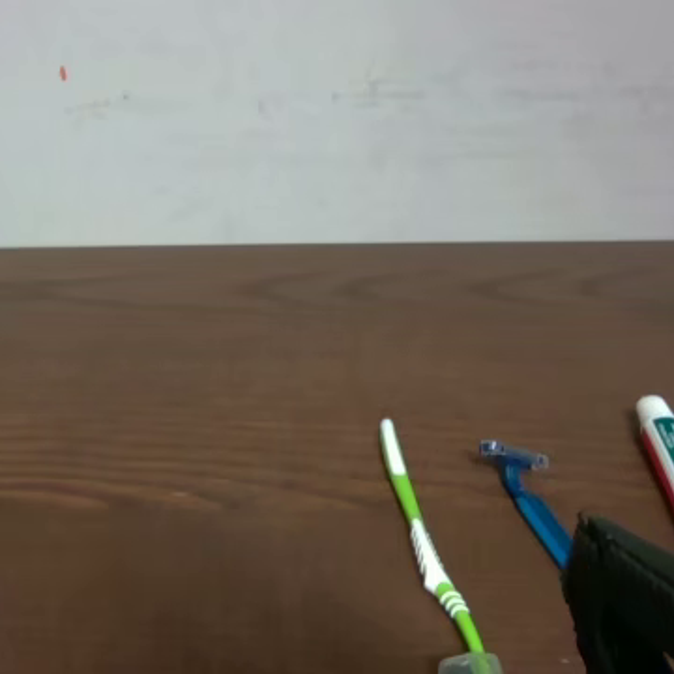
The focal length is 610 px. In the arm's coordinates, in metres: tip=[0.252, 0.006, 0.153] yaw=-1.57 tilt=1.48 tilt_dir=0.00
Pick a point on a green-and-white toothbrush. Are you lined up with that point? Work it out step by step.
Green-and-white toothbrush: pixel (442, 590)
Where the gripper would land, going straight down: below the image
Error right in the image ~ 0.080 m
Error up in the image ~ 0.106 m
Image right, in the arm's axes = (cos(yaw), sin(yaw)) = (cos(-1.57), sin(-1.57)) = (0.001, -1.000)
Image up, in the arm's axes = (-sin(yaw), cos(yaw)) = (1.000, 0.001)
Move = error right * image right + error up * image up = 0.080 * (0.001, -1.000) + 0.106 * (1.000, 0.001) = (0.106, -0.080) m
Target = tip + move = (0.252, 0.006) + (0.106, -0.080) = (0.358, -0.074) m
Distance to move = sqrt(0.106**2 + (-0.080)**2) = 0.133 m
Lined up (within 0.02 m)? 0.133 >= 0.02, so no
